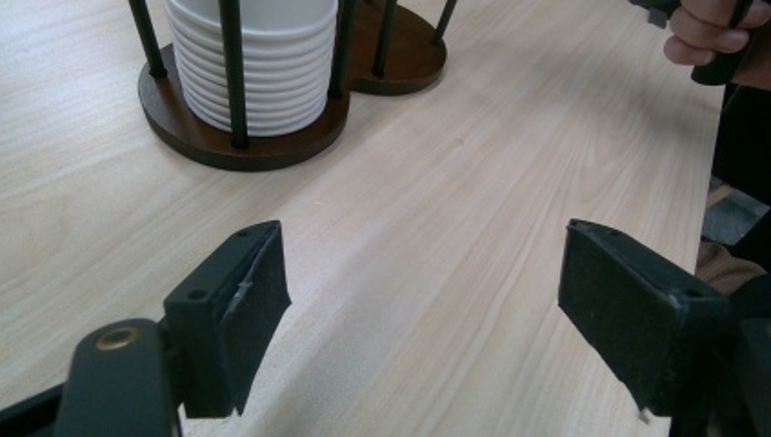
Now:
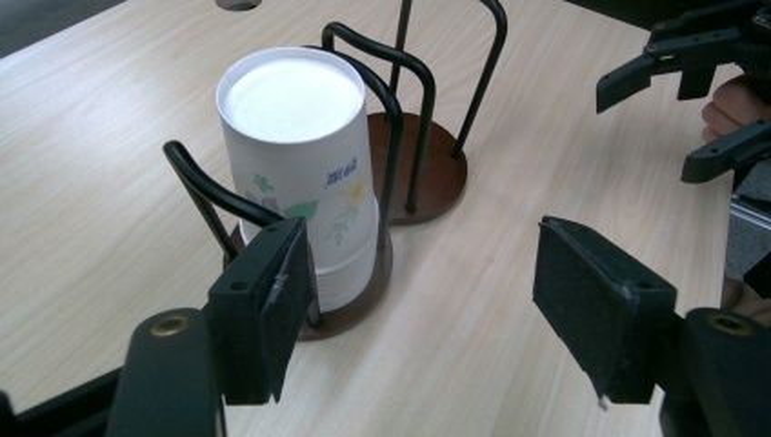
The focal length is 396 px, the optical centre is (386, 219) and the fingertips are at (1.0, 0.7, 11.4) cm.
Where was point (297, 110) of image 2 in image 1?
out of view
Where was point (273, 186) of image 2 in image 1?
out of view
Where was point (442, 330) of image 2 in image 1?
[394, 189]
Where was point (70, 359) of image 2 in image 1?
out of view
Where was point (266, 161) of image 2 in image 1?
out of view
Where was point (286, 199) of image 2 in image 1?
out of view
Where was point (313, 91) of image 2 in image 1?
out of view
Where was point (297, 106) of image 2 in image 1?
out of view
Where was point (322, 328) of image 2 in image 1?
[247, 150]
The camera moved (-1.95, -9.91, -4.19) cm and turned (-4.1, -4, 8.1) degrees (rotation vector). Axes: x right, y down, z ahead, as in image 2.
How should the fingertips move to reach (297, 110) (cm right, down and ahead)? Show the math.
Same point in image 1: out of view, so can't triangulate
Depth ~ 14.3 cm
Right of the camera = (x - centre x) * depth / focal length = (297 - 386) * 14.3 / 396 = -3.2 cm
Down from the camera = (y - centre y) * depth / focal length = (110 - 219) * 14.3 / 396 = -3.9 cm
From the fingertips = (right, down, depth) - fingertips = (-3.2, -3.9, 14.3) - (1.0, 0.7, 11.4) = (-4.2, -4.6, 2.9) cm
Would closing now pinch that exact spot? no
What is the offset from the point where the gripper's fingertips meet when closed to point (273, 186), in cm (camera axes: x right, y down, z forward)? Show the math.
Same point in image 1: out of view, so can't triangulate
Depth ~ 14.6 cm
Right of the camera = (x - centre x) * depth / focal length = (273 - 386) * 14.6 / 396 = -4.2 cm
Down from the camera = (y - centre y) * depth / focal length = (186 - 219) * 14.6 / 396 = -1.2 cm
From the fingertips = (right, down, depth) - fingertips = (-4.2, -1.2, 14.6) - (1.0, 0.7, 11.4) = (-5.2, -1.9, 3.2) cm
Would closing now pinch that exact spot? no
